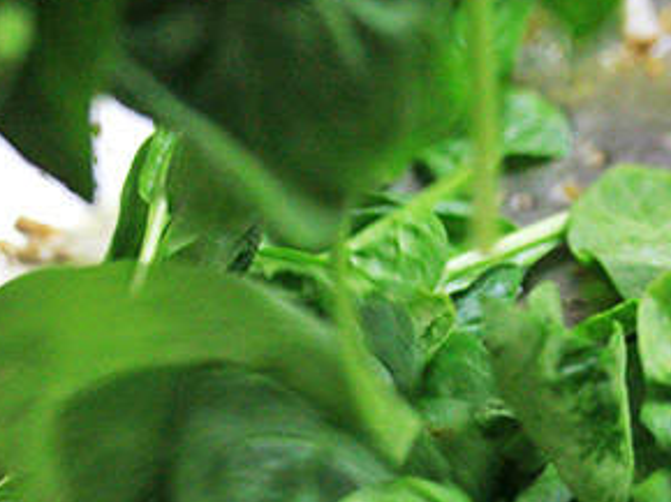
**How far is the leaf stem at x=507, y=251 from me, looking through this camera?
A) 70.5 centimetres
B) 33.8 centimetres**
B

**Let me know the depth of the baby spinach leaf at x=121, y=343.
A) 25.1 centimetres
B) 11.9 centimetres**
A

